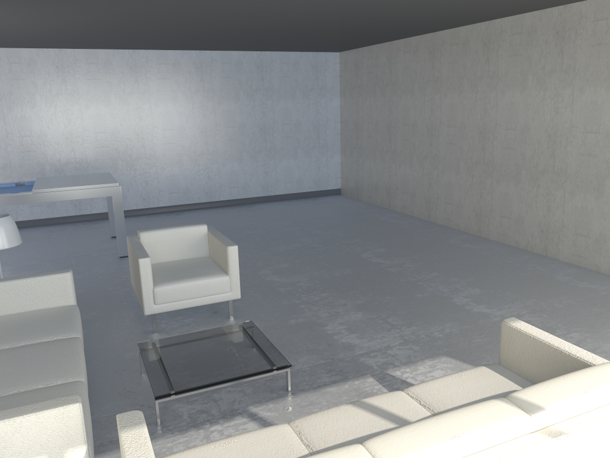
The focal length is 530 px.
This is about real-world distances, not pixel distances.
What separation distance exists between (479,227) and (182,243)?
377cm

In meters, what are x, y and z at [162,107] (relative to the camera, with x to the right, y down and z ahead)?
(-2.20, -1.87, 8.16)

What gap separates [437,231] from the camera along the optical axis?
680 centimetres

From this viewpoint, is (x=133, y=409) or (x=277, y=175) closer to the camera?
(x=133, y=409)

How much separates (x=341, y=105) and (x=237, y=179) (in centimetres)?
228

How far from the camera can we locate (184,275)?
13.4ft

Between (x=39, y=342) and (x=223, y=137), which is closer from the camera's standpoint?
(x=39, y=342)

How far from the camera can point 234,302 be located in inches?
179

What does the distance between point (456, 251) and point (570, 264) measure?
45.4 inches

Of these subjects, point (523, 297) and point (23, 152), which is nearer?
point (523, 297)

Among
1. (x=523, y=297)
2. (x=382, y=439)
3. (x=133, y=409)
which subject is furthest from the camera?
(x=523, y=297)

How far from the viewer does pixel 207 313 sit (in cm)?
434

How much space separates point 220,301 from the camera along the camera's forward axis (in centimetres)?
414

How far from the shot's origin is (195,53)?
26.9ft

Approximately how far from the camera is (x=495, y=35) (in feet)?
19.4

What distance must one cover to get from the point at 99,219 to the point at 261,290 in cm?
433

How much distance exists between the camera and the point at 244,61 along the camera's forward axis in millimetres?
8535

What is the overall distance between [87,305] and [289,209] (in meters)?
4.39

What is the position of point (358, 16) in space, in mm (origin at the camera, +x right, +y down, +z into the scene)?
(554, -2176, 5429)

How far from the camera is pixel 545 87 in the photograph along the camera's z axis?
5.38m

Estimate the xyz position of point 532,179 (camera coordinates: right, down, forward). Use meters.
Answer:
(2.44, -0.53, 5.68)

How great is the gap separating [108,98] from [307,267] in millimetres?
4417

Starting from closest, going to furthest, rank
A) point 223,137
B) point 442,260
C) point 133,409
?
point 133,409
point 442,260
point 223,137
